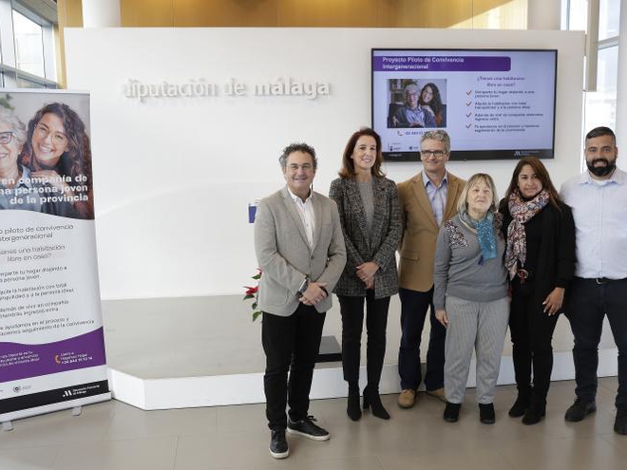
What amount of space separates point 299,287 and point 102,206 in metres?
3.51

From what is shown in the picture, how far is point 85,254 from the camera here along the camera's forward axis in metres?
3.67

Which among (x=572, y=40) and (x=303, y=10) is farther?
(x=303, y=10)

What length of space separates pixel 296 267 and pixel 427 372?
131 centimetres

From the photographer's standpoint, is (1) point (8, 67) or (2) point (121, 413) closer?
(2) point (121, 413)

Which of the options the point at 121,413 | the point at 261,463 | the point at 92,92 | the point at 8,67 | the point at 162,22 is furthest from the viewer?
the point at 8,67

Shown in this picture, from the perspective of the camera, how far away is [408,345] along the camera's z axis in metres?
3.57

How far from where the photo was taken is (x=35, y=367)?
11.8ft

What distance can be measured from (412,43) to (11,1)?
7609mm

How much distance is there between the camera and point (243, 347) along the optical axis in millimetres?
4292

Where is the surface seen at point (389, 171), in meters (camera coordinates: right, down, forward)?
(0.74, -0.62, 5.98)

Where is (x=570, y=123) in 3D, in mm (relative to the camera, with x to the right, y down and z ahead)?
(2551, -1103, 6079)

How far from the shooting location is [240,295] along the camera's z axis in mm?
5946

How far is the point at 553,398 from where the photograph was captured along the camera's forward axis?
12.3ft

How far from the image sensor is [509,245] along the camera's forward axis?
10.6ft

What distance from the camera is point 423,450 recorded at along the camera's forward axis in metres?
3.13

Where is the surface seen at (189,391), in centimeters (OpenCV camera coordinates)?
(-74, 93, 371)

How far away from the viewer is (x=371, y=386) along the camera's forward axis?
350 cm

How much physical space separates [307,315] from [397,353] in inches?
49.1

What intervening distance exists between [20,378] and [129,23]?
5.42m

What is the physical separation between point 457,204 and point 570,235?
61 centimetres

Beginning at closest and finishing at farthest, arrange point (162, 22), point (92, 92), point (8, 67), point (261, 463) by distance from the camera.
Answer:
point (261, 463)
point (92, 92)
point (162, 22)
point (8, 67)

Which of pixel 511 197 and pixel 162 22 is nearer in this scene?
pixel 511 197
